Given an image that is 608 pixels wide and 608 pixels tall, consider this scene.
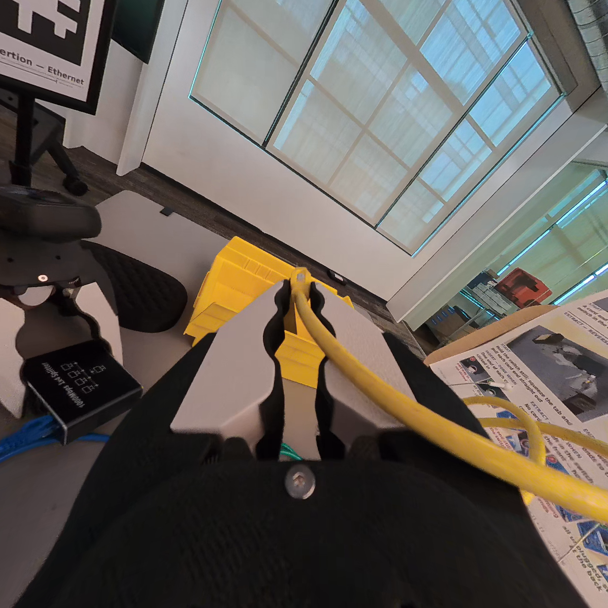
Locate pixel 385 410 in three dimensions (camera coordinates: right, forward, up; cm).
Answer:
(2.1, 6.7, -2.8)

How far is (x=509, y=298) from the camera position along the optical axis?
3470mm

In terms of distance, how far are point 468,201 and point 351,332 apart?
3711 millimetres

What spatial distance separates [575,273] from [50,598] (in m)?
5.950

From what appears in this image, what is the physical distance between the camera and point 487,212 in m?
2.977

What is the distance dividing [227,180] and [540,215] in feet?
11.189

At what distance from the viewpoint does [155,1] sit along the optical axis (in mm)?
885

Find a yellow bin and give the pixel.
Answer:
(250,296)

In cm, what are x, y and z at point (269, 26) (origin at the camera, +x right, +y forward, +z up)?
(-27.5, 204.0, 221.9)

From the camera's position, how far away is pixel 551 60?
2325 millimetres

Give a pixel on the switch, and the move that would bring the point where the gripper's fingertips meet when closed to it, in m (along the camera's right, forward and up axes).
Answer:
(82, 385), offset (-0.197, 0.075, -0.084)

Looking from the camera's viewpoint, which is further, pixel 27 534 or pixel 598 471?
pixel 598 471

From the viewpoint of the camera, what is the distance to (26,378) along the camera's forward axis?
0.699 ft

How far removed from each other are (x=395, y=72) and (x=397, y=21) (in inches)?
12.57

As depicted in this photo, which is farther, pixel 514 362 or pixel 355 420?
pixel 514 362

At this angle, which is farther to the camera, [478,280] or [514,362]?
[478,280]

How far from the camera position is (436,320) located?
11.960 feet

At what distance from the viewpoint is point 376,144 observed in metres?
2.629

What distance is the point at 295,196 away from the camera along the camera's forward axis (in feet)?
8.989

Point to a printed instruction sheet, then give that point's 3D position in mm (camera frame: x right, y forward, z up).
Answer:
(542,378), at (315, 337, -98)

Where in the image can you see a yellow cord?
[378,381]
